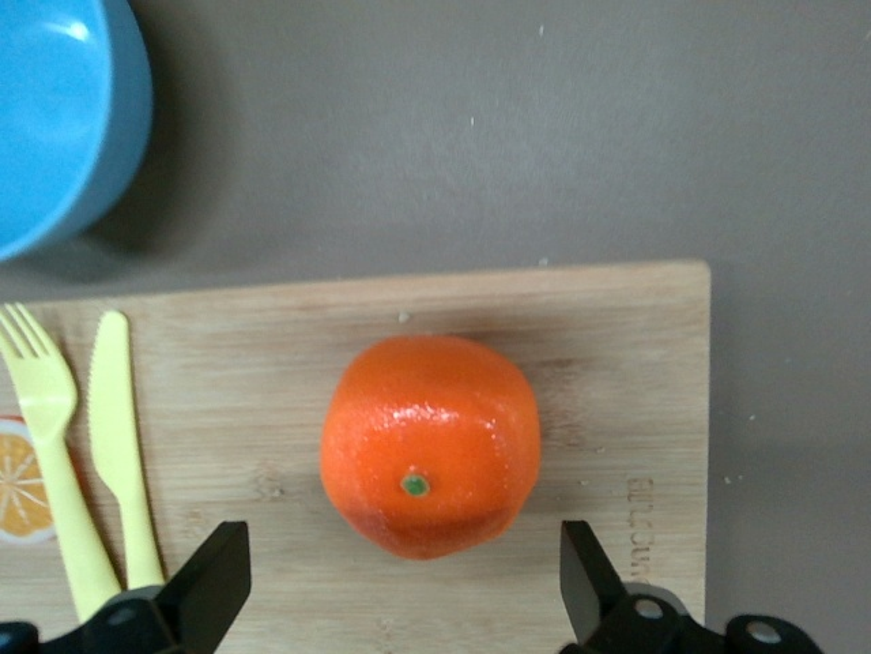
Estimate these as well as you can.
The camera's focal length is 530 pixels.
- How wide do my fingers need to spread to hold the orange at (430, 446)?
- 7.0 centimeters
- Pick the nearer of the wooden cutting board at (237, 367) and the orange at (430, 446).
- the orange
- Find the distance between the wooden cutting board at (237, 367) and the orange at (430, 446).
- 10.0 centimeters
